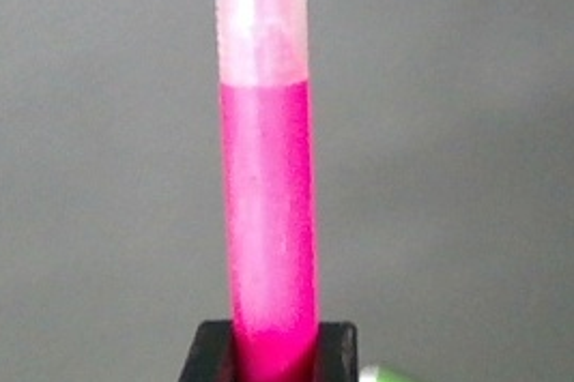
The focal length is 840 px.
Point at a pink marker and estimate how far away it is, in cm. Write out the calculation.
Pixel: (267, 215)
Edges: (225, 228), (313, 225)
Apparent size = √((313 − 225)² + (228 − 225)²) = 88 px
True size ≈ 1.5 cm
Distance from the camera = focal length × true size / apparent size = 840 × 1.5 / 88 = 14.3 cm
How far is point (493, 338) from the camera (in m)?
0.380
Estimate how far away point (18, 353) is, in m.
0.380
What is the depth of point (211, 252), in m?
0.367
